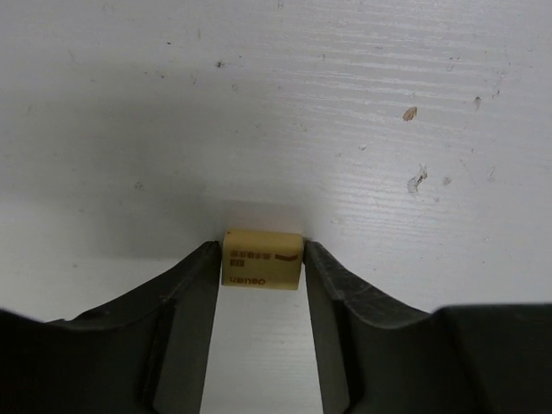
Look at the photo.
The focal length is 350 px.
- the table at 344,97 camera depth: 4.8 in.
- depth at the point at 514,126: 5.1 in.
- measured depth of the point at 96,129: 5.0 in.
